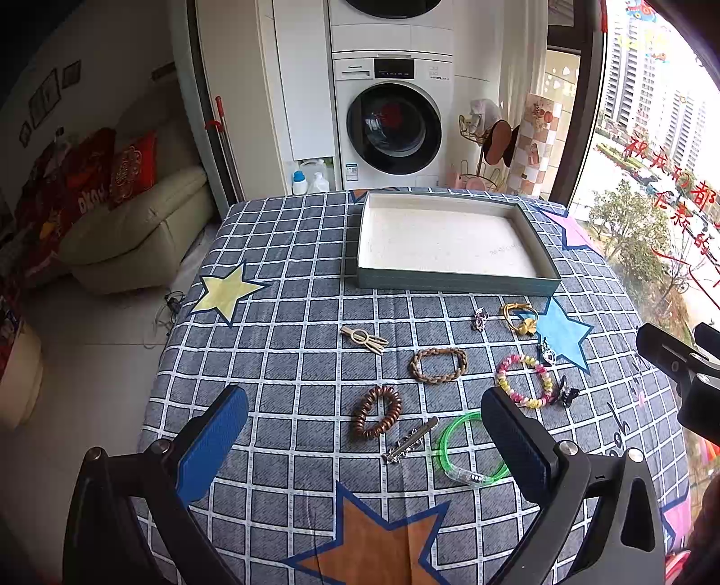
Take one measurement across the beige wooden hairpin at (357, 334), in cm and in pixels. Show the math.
Real size: about 5.5 cm
Edges: (341, 326), (384, 348)
Size in pixels = sqrt((384 - 341)^2 + (348 - 326)^2) = 48 px
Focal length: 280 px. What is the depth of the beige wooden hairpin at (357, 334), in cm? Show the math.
Distance from the camera = focal length * real size / size in pixels = 280 * 5.5 / 48 = 32.1 cm
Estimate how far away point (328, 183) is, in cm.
139.0
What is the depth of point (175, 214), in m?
0.915
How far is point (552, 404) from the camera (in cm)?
24.2
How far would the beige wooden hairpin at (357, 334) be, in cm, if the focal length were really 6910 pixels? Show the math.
Distance from the camera = focal length * real size / size in pixels = 6910 * 5.5 / 48 = 791.8 cm
